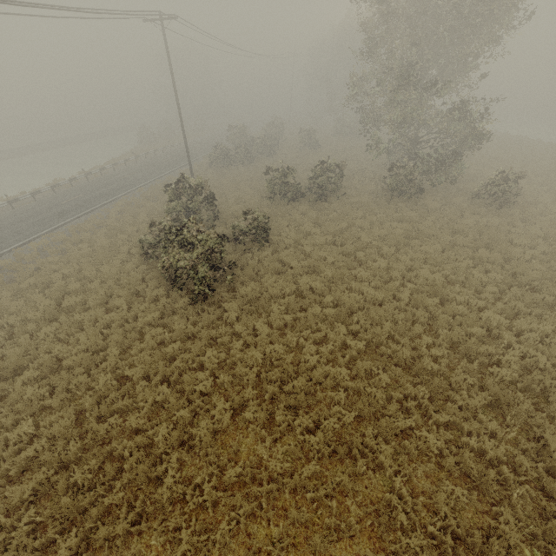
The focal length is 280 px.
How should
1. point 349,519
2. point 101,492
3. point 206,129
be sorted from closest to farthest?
1. point 349,519
2. point 101,492
3. point 206,129

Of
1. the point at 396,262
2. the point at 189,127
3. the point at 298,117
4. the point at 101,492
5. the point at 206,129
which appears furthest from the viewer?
the point at 298,117

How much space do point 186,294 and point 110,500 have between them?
792cm

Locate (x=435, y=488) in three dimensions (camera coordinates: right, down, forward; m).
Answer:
(3.39, 4.54, 5.98)

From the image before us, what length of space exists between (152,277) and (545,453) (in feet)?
49.0

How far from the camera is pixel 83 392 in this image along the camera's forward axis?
8812mm

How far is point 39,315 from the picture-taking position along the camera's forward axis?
11.5 metres

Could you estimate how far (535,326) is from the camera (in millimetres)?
9586

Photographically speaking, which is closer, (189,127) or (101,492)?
(101,492)

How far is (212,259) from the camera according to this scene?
39.2 ft

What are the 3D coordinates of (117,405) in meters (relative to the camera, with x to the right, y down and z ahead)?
(-4.76, 3.78, 8.25)

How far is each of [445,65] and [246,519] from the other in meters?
28.0

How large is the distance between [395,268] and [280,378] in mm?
7905

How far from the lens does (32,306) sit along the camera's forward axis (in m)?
12.5

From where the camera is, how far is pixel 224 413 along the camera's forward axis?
7.67 meters

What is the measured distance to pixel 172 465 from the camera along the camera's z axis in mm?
6625

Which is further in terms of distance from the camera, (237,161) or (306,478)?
(237,161)

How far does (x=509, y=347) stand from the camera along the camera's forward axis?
9.42m

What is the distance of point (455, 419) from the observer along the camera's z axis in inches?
291

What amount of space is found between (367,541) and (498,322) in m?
8.31

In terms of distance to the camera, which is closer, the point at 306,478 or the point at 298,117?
the point at 306,478

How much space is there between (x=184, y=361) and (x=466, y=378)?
8.88 meters
